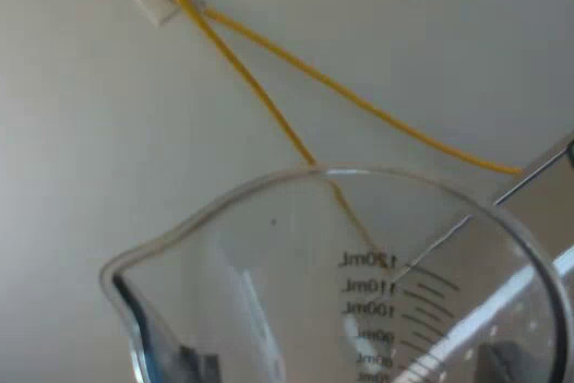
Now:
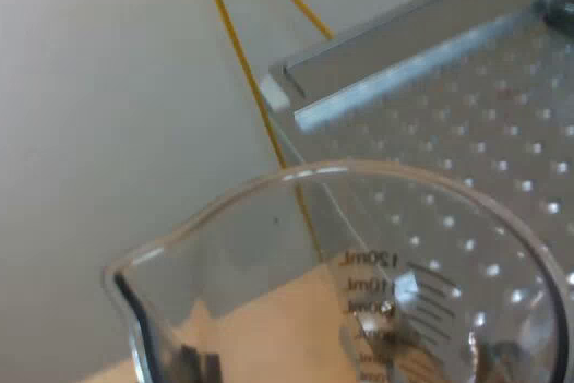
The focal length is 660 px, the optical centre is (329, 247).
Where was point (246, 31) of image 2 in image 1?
[314, 136]
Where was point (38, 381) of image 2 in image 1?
out of view
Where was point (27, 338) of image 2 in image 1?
out of view
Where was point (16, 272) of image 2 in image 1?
out of view
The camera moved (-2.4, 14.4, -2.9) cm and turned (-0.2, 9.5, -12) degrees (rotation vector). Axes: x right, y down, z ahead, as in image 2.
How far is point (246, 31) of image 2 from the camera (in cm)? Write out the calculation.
In image 1: (314, 136)
Lens distortion: small
Corrected for the turn = (314, 136) rotated by (0.2, -9.5, 12) degrees = (228, 120)
Shift in y = 120 − 31 = 89 px
Pixels from centre = 120 − 247 = -127 px
Depth = (focal length × move down − pixels from centre × move ahead) ÷ shift = (660 × 14.4 − (-127) × (-2.9)) ÷ 89 = (9504 − 368.3) ÷ 89 = 9135.7 ÷ 89 = 102.6 cm
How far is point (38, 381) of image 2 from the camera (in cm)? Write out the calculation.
In image 1: out of view, so can't triangulate
Depth by eye ≈ 125.5 cm
